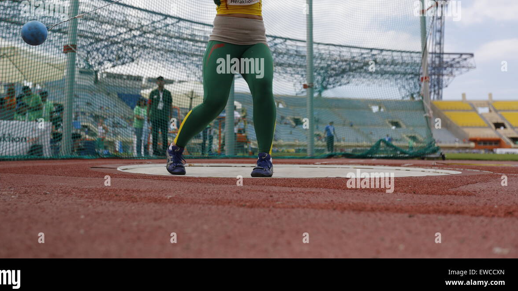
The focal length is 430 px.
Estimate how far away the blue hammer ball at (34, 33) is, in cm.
316.2
